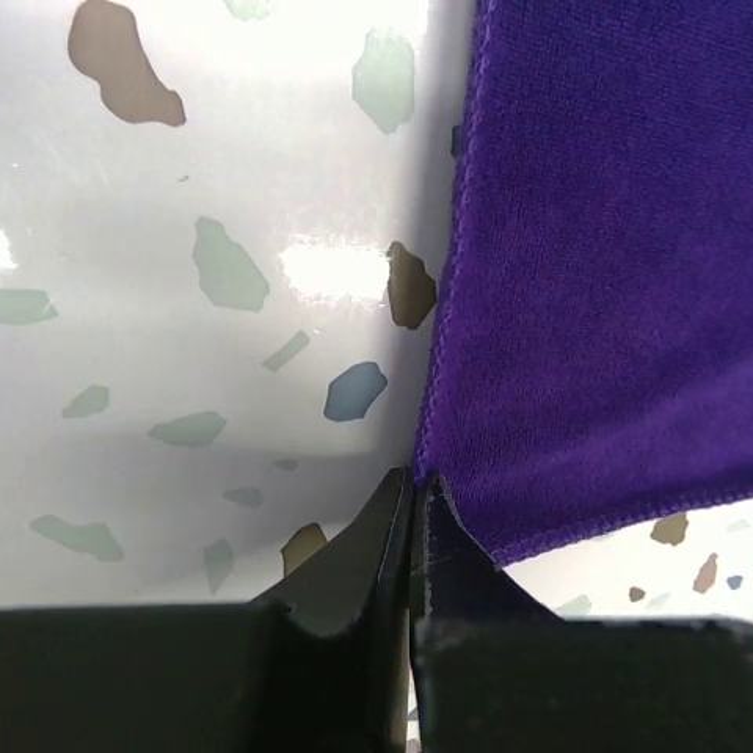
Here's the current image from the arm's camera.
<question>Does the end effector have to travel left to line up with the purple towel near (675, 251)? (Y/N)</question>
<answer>N</answer>
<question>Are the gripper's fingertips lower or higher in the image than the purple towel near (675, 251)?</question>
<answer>lower</answer>
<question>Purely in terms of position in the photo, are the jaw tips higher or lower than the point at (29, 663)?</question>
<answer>higher</answer>
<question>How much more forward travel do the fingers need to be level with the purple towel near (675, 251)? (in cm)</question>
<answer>4.5</answer>
